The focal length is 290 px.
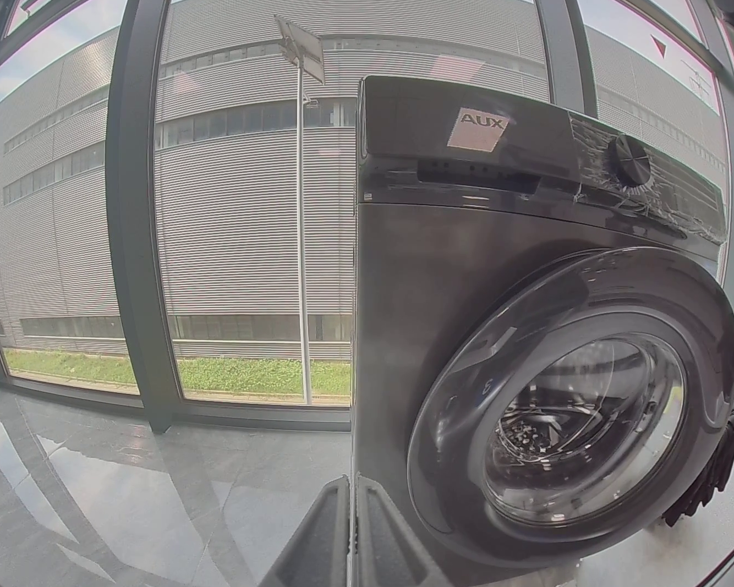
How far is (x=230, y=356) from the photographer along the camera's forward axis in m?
0.957

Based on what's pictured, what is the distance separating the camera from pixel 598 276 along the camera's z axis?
0.241 m

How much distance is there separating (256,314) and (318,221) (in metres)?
0.378

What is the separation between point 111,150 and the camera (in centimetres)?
63.8

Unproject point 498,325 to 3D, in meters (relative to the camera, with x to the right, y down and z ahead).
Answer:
(0.115, 0.026, 0.239)

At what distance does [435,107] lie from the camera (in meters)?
0.229

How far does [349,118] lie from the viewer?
823 mm

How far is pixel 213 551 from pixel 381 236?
0.763m

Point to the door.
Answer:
(577, 414)

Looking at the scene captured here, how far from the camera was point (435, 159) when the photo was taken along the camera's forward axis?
0.761 feet

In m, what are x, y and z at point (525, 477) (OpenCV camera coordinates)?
(0.266, 0.291, 0.375)

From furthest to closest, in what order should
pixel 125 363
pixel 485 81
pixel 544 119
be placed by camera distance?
pixel 125 363, pixel 485 81, pixel 544 119

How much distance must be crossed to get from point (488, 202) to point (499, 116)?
0.274ft

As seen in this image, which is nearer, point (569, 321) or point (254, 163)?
point (569, 321)

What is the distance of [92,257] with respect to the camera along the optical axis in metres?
0.838

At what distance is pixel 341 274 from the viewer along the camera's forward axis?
3.022ft

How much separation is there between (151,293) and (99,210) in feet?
1.372

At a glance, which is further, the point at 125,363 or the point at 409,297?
the point at 125,363
